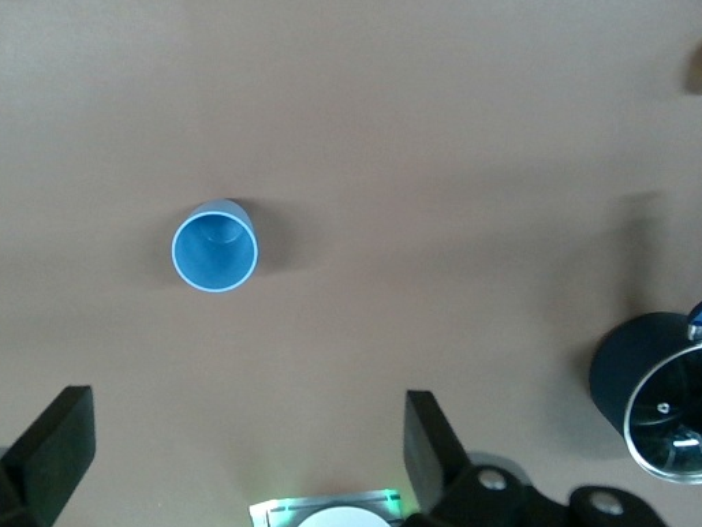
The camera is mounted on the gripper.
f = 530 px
Looking at the gripper, is the cup off to its left or its right?
Answer:
Left.
By how much should the gripper move forward to bring its tips level with the cup? Give it in cm. Say it as you would aloud.
Answer:
Forty-one centimetres.
